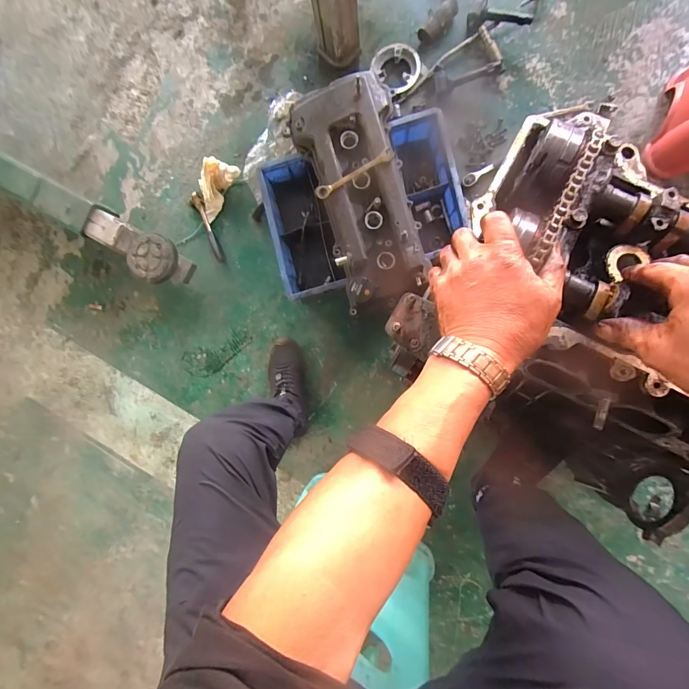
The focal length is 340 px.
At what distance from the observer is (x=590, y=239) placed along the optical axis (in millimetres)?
330

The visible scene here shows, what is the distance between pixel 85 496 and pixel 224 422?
87.6cm

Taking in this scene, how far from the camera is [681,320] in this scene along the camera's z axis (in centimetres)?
22.1

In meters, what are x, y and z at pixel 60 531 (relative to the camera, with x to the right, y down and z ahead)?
(-0.842, 0.554, 1.021)

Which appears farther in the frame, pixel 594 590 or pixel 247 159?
pixel 247 159

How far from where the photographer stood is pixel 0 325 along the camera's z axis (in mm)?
1011

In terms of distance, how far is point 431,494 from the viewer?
214 mm

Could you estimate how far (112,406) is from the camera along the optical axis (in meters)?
0.981

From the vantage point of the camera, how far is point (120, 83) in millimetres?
945

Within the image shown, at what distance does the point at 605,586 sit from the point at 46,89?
5.074 ft

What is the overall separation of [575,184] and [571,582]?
1.004ft

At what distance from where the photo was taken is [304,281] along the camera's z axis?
88.2 cm

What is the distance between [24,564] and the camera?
103.4cm

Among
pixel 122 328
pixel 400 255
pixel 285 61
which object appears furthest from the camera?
pixel 122 328

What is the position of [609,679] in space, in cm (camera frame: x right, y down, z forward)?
(15.8, 20.0, 20.5)

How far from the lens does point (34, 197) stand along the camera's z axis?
86.5cm

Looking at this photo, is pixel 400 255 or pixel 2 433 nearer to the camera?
pixel 400 255

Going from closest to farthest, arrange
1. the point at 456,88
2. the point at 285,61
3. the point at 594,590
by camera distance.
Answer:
the point at 594,590 < the point at 456,88 < the point at 285,61

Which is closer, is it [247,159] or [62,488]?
[247,159]

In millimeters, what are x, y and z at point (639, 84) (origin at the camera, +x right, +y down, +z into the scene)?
(645, -568, 753)

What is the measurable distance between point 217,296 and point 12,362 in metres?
0.652

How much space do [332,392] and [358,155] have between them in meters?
0.555

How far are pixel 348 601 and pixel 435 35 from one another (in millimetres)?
1122
